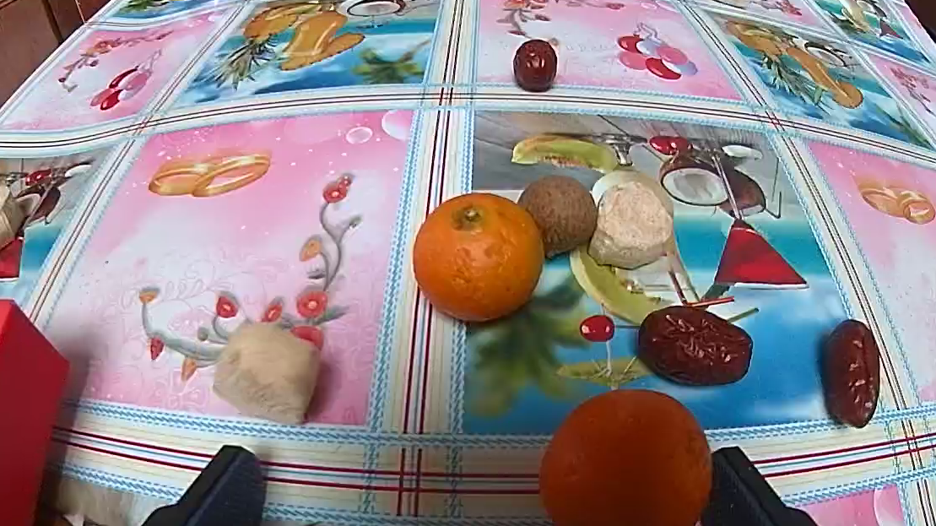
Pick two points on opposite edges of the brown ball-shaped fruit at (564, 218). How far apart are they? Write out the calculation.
Physical span ≈ 2.2 cm
Edge pixels: (542, 177), (580, 247)
Span in the image = √((580 - 542)² + (247 - 177)²) = 80 px
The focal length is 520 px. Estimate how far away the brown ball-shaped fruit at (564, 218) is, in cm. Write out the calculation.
Distance from the camera = focal length · physical span / span in the image = 520 · 2.2 / 80 = 14.3 cm
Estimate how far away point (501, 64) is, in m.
0.212
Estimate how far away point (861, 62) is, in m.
0.257
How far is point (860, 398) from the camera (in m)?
0.109
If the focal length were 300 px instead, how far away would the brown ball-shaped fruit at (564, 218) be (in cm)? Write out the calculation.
Distance from the camera = focal length · physical span / span in the image = 300 · 2.2 / 80 = 8.2 cm
